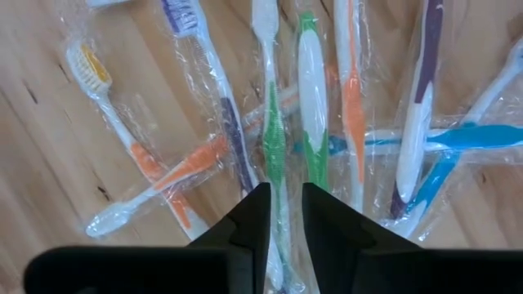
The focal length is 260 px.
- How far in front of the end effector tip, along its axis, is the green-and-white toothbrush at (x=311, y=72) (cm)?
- 5.0 centimeters.
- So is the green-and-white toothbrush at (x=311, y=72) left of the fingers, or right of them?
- Right.
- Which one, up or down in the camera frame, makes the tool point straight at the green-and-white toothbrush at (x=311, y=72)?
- Up.
